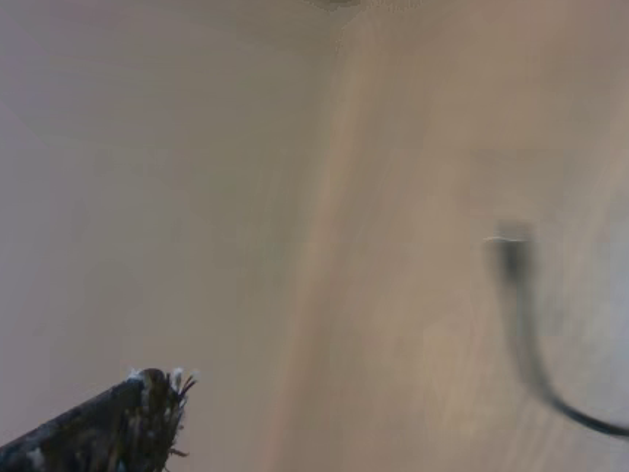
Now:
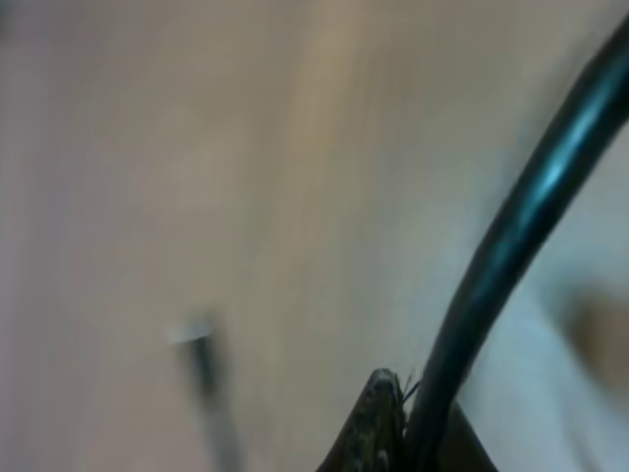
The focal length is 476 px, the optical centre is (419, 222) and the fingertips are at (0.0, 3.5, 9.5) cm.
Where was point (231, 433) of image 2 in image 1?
[529, 313]
